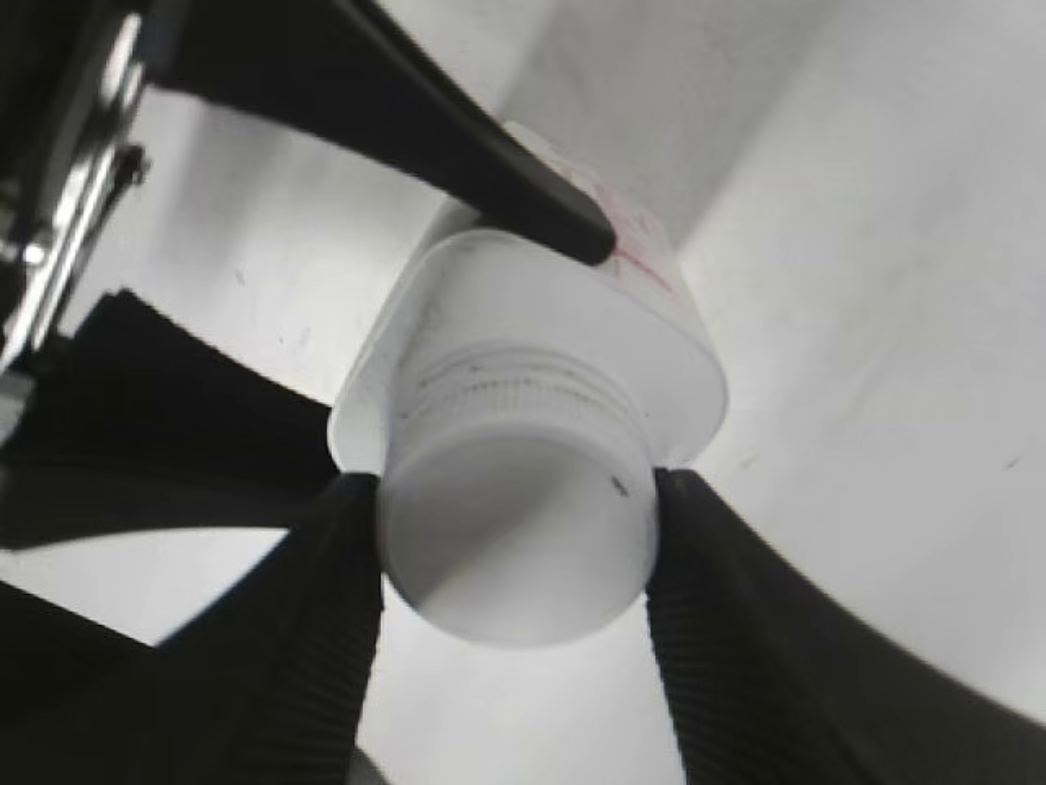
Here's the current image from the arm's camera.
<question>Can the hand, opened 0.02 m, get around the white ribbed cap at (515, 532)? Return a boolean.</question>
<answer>false</answer>
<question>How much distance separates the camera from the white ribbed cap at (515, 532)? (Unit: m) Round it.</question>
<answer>about 0.10 m</answer>
